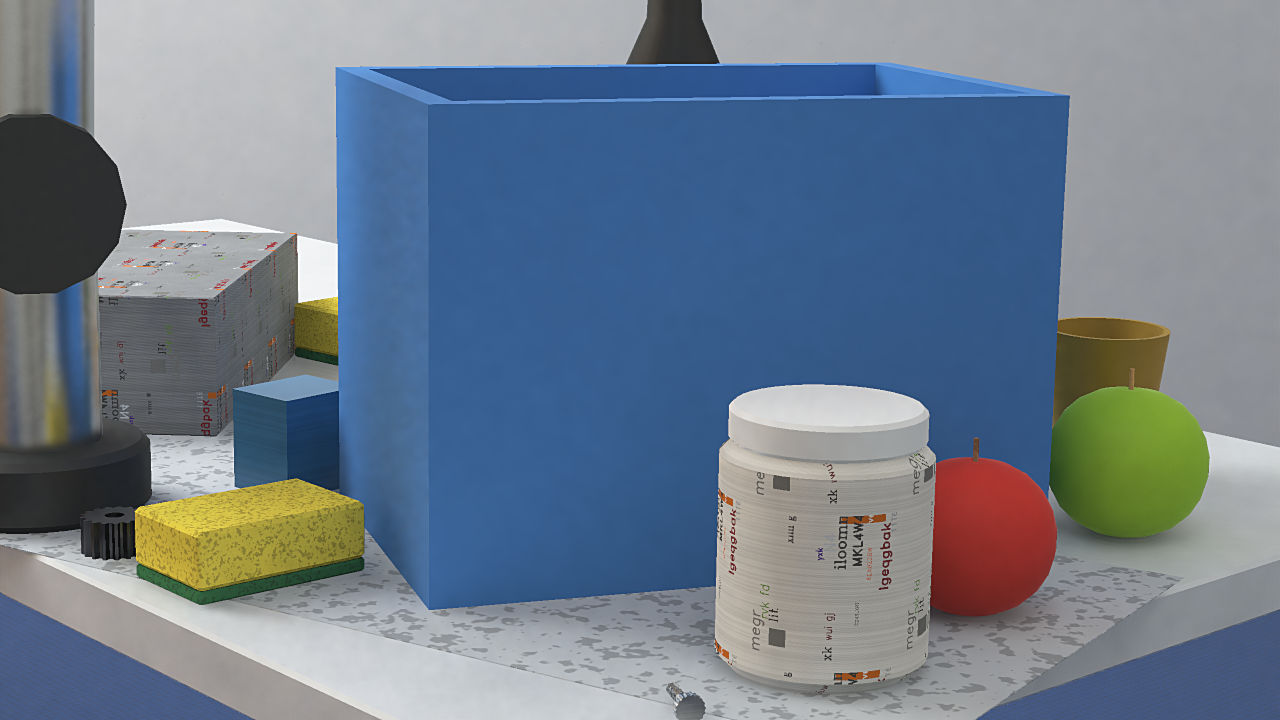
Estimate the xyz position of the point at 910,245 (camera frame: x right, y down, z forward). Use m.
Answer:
(0.122, -0.052, 1.047)

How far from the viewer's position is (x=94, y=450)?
113.5 centimetres

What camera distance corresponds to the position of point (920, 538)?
91.2cm

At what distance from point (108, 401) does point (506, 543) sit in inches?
15.38

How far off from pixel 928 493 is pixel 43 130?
45.8 cm

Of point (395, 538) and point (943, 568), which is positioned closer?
point (943, 568)

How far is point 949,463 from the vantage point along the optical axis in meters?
1.01

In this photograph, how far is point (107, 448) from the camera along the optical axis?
3.739 ft

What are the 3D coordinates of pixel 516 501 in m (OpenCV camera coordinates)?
(-0.054, 0.062, 1.011)

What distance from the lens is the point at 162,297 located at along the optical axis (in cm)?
130.1

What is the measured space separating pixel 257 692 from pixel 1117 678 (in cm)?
216.1

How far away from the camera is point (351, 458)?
3.804 ft

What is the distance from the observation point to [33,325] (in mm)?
1116

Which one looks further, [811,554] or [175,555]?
[175,555]

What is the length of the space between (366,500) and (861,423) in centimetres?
32.3

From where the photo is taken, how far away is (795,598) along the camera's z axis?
900 millimetres

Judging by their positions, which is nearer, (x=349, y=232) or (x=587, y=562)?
(x=587, y=562)
